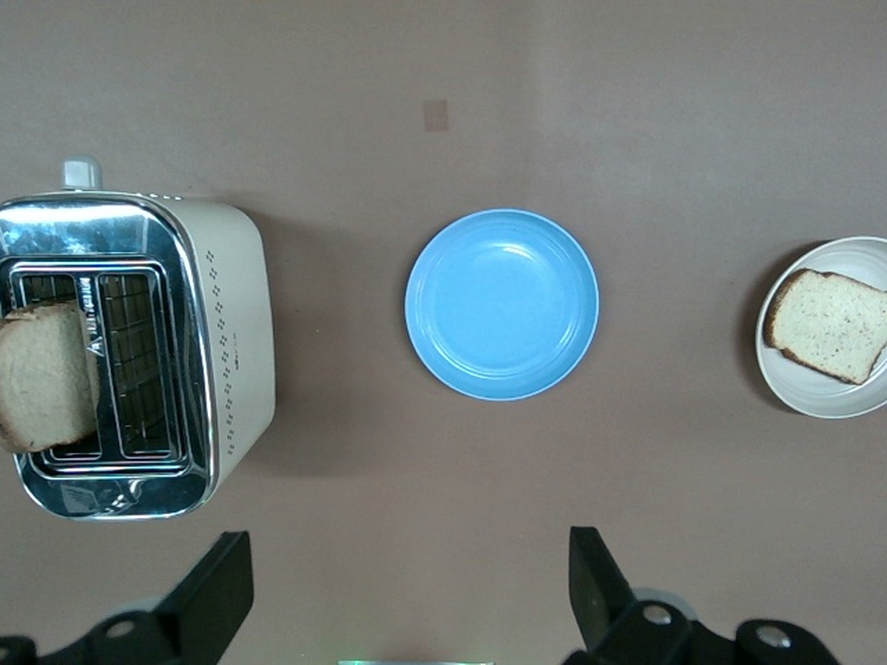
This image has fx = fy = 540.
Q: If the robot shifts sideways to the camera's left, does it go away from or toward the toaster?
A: Toward.
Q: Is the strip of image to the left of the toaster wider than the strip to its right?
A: No.
